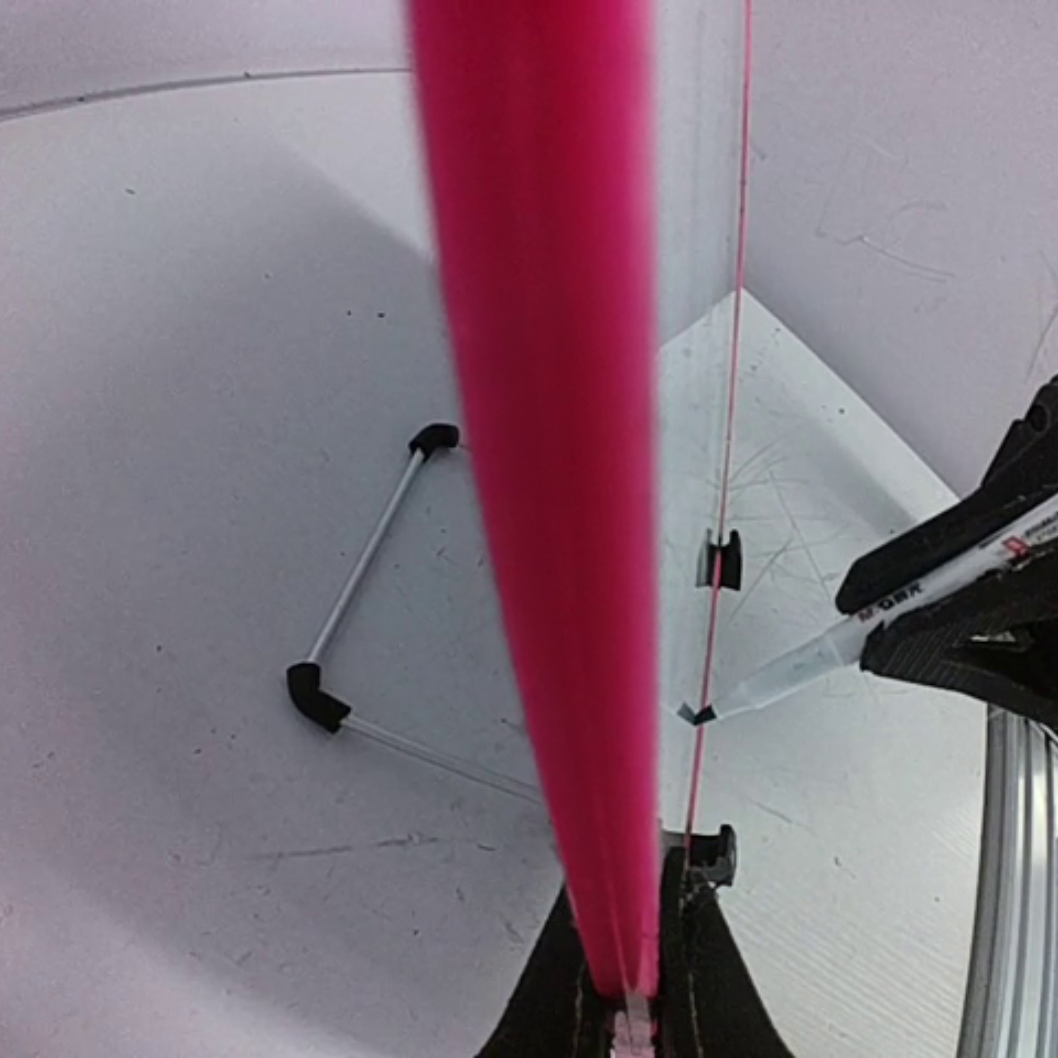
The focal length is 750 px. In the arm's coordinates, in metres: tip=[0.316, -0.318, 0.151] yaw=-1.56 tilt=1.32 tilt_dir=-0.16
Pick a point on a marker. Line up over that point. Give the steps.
Marker: pixel (990, 563)
Where the gripper would land: (362, 1000)
Offset right in the picture ≈ 0.067 m
Offset up in the picture ≈ 0.068 m
Picture right, in the arm's axes = (cos(yaw), sin(yaw)) = (cos(-1.56), sin(-1.56)) = (0.011, -1.000)
Picture up, in the arm's axes = (-sin(yaw), cos(yaw)) = (1.000, 0.011)
Move = offset right * picture right + offset up * picture up = 0.067 * (0.011, -1.000) + 0.068 * (1.000, 0.011) = (0.069, -0.066) m
Goal = tip + move = (0.316, -0.318) + (0.069, -0.066) = (0.385, -0.384) m
Length of the move = sqrt(0.069^2 + (-0.066)^2) = 0.095 m
Lined up already (within 0.02 m)? 0.095 >= 0.02, so no
